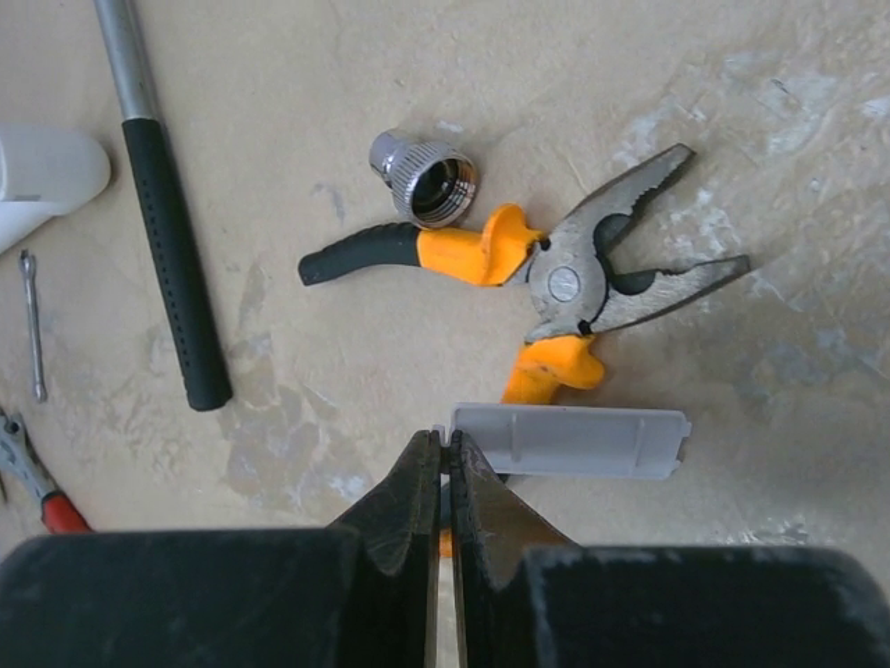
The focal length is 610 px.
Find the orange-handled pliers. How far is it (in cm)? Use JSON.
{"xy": [593, 299], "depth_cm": 14.5}
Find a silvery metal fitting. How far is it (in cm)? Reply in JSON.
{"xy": [424, 170], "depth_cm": 15.5}
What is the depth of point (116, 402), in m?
0.351
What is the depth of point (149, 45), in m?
0.256
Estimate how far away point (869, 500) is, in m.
0.128
